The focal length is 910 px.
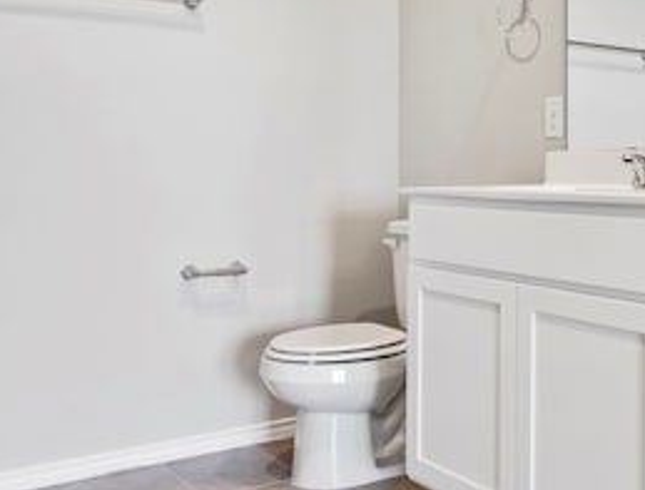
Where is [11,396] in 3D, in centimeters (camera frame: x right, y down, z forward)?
(-82, 40, 261)

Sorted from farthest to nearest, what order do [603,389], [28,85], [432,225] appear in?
[28,85] > [432,225] > [603,389]

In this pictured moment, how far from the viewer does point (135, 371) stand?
2.76 m

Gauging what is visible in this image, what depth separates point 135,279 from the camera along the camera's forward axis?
274 centimetres

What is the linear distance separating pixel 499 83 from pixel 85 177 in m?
1.21

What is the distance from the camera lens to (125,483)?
8.69ft

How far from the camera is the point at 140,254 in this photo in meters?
2.74

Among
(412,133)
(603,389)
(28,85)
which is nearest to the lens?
(603,389)

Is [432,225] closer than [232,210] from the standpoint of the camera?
Yes

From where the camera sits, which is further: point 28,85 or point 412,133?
point 412,133

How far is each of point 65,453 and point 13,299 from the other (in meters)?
0.46

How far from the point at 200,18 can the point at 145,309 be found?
0.88 m

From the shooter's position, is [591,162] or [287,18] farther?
[287,18]

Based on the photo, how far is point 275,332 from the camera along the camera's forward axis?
2947 millimetres

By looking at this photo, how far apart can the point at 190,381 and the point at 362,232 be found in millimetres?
731

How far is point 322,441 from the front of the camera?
8.28ft

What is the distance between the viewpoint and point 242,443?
9.57 ft

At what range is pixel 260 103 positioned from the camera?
2.87 m

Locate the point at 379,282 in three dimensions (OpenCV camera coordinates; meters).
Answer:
(0.20, 0.12, 3.11)

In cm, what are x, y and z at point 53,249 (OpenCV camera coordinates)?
(-72, 1, 262)

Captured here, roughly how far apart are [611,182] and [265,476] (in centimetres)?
127

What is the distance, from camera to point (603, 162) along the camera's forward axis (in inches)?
87.3

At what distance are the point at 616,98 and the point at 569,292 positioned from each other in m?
0.72
